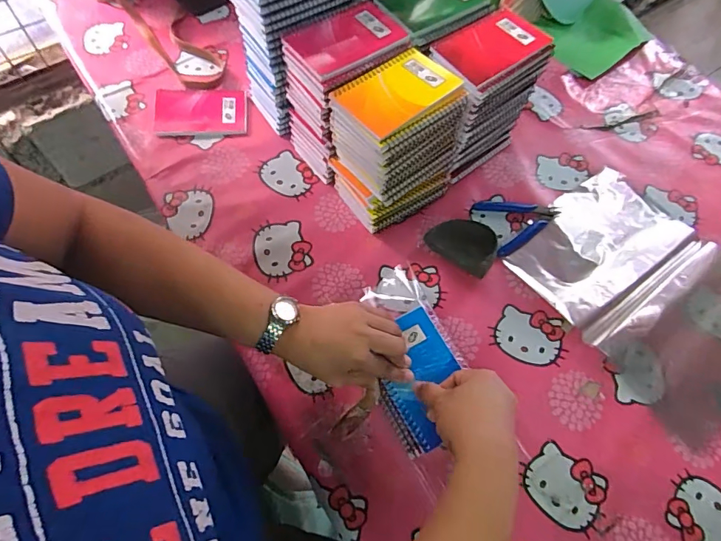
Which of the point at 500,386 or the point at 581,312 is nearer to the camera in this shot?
the point at 500,386

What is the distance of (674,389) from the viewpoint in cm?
51.7

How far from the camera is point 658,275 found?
576 millimetres

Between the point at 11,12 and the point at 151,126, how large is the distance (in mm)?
437

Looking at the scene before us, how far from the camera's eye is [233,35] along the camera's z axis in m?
0.75

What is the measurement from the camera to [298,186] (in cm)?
62.1

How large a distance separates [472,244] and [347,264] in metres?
0.16

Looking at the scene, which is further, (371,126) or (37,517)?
(371,126)

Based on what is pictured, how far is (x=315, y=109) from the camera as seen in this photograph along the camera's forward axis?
1.756 feet

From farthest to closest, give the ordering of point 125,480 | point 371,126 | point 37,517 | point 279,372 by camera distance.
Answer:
point 279,372
point 371,126
point 125,480
point 37,517

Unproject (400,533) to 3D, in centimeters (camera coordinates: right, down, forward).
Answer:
(3.9, 25.8, 42.7)

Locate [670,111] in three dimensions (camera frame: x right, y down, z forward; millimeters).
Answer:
(519, -266, 729)

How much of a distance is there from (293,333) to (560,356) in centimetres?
32.7

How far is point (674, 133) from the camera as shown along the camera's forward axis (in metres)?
0.70

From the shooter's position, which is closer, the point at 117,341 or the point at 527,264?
the point at 117,341

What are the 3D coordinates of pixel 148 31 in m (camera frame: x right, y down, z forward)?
(-0.363, -0.409, 0.746)

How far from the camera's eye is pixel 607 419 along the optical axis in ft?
1.62

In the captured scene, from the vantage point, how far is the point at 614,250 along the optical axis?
1.936 ft

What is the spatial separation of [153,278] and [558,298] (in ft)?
1.54

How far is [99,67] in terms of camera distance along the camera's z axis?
0.71 meters

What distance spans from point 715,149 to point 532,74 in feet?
1.25

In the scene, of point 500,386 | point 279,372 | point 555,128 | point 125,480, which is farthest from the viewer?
point 555,128

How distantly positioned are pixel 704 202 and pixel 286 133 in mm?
625
